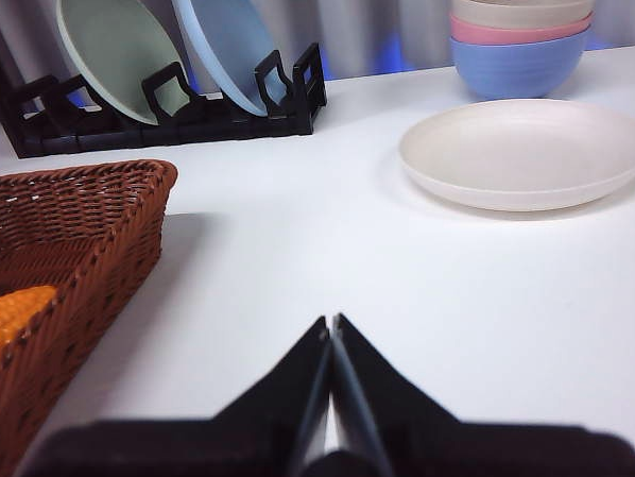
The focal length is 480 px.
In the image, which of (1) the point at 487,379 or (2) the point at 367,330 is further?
(2) the point at 367,330

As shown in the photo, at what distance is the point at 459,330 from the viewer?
27.0cm

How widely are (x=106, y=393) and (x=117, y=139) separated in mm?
438

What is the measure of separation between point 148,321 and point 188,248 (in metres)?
0.087

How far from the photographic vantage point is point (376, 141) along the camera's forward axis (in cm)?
52.5

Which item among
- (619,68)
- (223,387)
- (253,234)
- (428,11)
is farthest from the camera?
(428,11)

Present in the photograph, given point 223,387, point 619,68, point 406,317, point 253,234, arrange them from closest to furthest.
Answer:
point 223,387 < point 406,317 < point 253,234 < point 619,68

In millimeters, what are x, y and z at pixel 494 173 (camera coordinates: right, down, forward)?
(152, -56, 409)

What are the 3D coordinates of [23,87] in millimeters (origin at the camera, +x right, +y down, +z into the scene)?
(-397, -204, 661)

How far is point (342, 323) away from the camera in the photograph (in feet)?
0.398

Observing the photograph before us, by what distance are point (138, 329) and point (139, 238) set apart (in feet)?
0.198

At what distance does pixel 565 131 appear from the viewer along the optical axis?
17.39 inches

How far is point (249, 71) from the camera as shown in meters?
0.613

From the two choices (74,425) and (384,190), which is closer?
(74,425)

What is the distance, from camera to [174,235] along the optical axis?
41.9 centimetres

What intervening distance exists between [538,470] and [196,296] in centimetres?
30.6

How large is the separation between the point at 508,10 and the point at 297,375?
1.581 feet

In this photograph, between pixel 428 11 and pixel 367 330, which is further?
pixel 428 11

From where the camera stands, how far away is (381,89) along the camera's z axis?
684 mm

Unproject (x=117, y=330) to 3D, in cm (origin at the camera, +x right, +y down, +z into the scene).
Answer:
(-13.1, 6.1, 32.0)

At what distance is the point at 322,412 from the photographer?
0.105 metres

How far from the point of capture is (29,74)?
0.826 metres

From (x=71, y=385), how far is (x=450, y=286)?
23.5 cm
